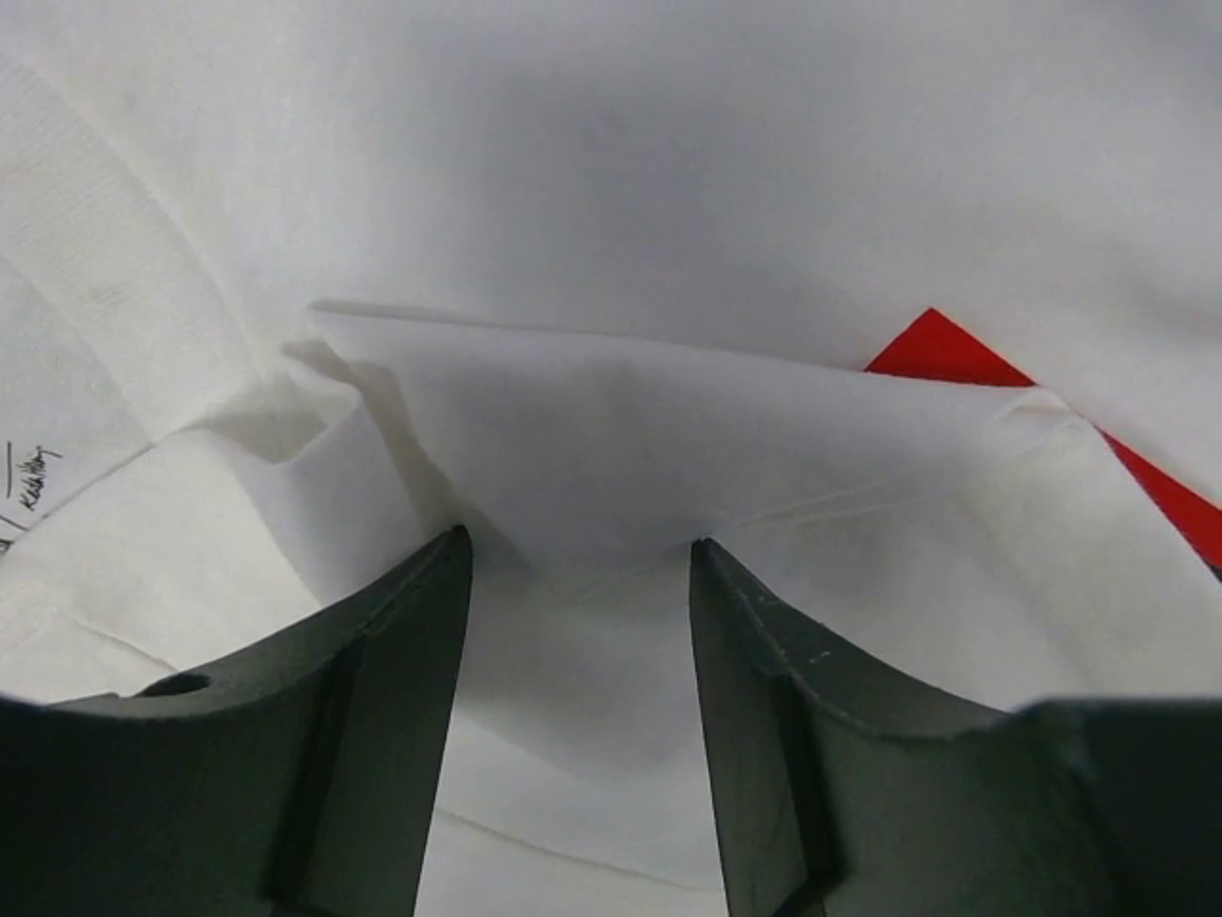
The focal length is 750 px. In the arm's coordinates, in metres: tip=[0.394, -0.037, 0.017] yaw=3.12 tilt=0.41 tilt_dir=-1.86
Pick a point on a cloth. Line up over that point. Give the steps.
Cloth: at (659, 220)
Going straight down, the gripper lands at: (578, 547)
Error right in the picture: about 0.014 m
Error up in the picture: about 0.063 m
Picture right, in the arm's axes = (cos(yaw), sin(yaw)) = (cos(3.12), sin(3.12)) = (-1.000, 0.022)
Picture up, in the arm's axes = (-sin(yaw), cos(yaw)) = (-0.022, -1.000)
Move = error right * picture right + error up * picture up = 0.014 * (-1.000, 0.022) + 0.063 * (-0.022, -1.000) = (-0.015, -0.063) m
New position = tip + move = (0.394, -0.037) + (-0.015, -0.063) = (0.379, -0.100) m
Distance to move = sqrt((-0.015)^2 + (-0.063)^2) = 0.065 m
Lined up to begin with (within 0.02 m)? 0.065 >= 0.02, so no
